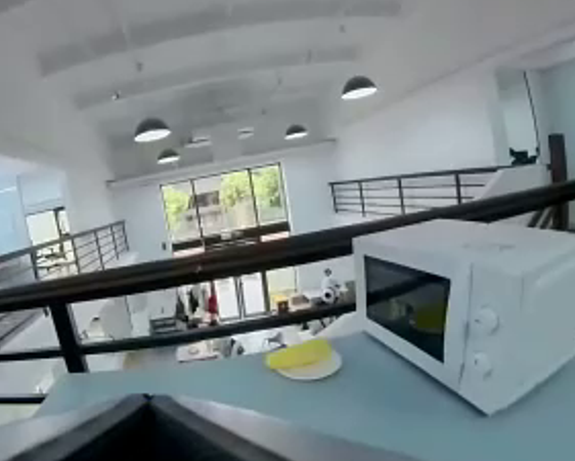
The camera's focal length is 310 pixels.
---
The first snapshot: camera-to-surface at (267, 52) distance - 5.2 meters
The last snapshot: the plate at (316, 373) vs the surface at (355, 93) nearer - the plate at (316, 373)
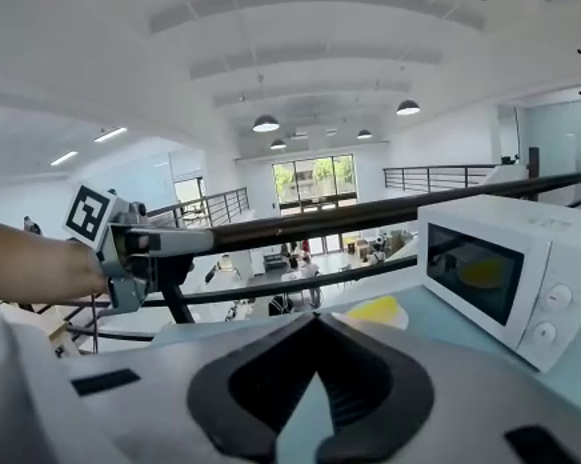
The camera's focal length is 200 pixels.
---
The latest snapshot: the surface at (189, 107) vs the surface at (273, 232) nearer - the surface at (273, 232)
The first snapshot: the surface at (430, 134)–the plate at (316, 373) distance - 5.5 meters
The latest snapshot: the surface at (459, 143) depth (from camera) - 3.5 meters
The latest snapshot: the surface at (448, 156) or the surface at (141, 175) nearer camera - the surface at (448, 156)
